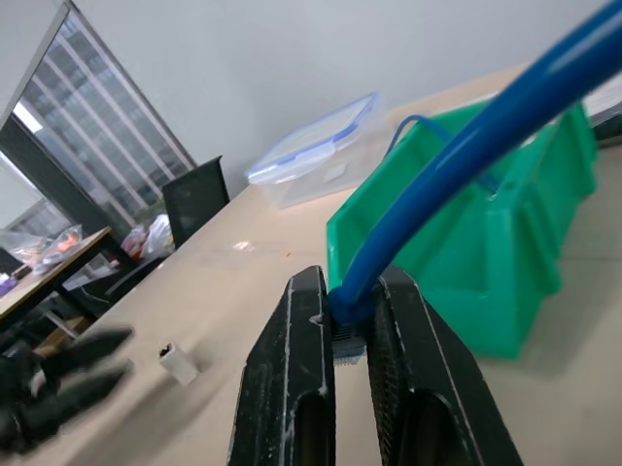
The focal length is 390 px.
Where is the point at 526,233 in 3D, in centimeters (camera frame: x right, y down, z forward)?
(10.4, 0.0, 17.9)

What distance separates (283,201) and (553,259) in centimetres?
40.7

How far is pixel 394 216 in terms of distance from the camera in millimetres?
60

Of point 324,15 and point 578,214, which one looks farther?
point 324,15

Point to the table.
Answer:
(233,281)

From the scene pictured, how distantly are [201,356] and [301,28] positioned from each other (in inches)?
29.04

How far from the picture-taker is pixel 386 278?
79 millimetres

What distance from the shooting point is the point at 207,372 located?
32.9cm

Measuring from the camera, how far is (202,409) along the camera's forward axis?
29.3cm

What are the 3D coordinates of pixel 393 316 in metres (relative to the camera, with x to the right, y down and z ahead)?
(0.016, 0.015, 0.069)

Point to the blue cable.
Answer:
(466, 154)

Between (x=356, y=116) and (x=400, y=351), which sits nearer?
(x=400, y=351)

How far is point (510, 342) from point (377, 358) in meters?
0.125

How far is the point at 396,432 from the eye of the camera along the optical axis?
0.061 m

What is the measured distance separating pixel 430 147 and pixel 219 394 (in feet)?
0.827

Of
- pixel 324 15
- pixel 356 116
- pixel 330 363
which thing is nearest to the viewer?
pixel 330 363

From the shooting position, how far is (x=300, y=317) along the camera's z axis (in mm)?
70

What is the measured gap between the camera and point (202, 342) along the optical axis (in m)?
0.375

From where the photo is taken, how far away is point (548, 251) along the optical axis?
18.6cm
